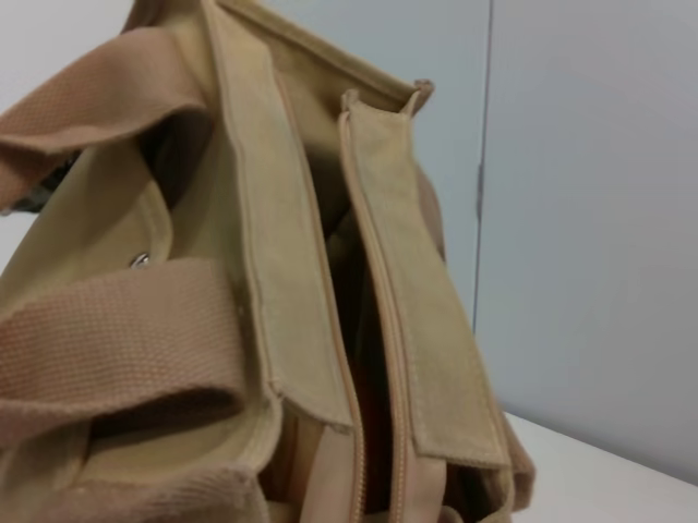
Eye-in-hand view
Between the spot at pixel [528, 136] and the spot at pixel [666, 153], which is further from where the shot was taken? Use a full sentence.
Between the spot at pixel [528, 136] and the spot at pixel [666, 153], the one that lies farther from the camera is the spot at pixel [528, 136].

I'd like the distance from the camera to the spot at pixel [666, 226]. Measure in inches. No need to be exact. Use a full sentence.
From where the picture was taken, the spot at pixel [666, 226] is about 19 inches away.

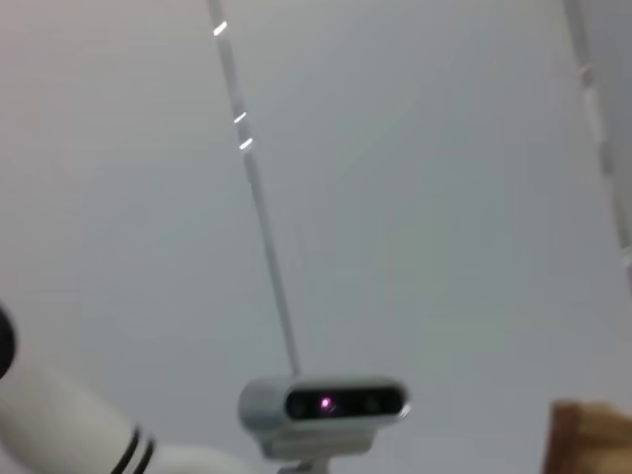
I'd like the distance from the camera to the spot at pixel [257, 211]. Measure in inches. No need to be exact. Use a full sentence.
From where the picture was taken, the spot at pixel [257, 211] is about 32 inches away.

